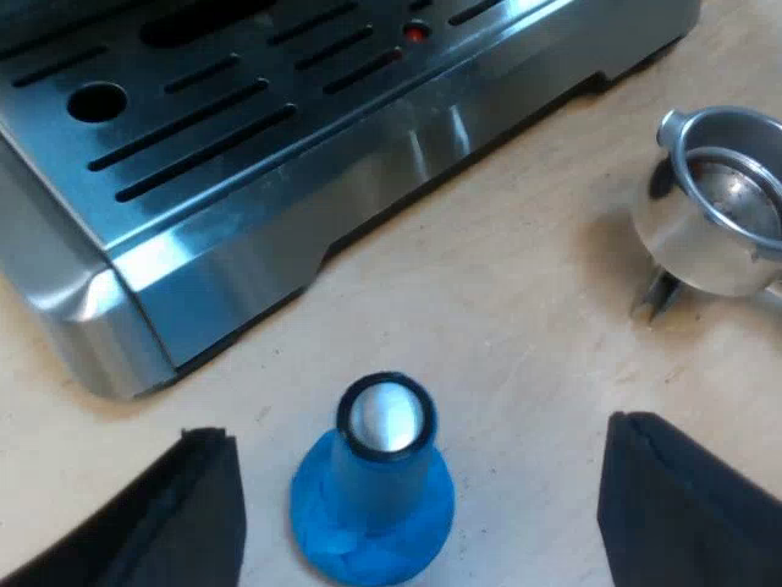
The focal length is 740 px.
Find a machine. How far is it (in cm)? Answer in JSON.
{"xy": [244, 184], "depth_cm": 23.4}
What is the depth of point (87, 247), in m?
0.21
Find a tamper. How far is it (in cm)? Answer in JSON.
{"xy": [373, 508], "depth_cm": 19.6}
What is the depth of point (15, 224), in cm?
21.9
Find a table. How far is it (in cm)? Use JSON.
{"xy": [526, 330], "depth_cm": 27.9}
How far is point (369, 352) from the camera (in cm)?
26.8
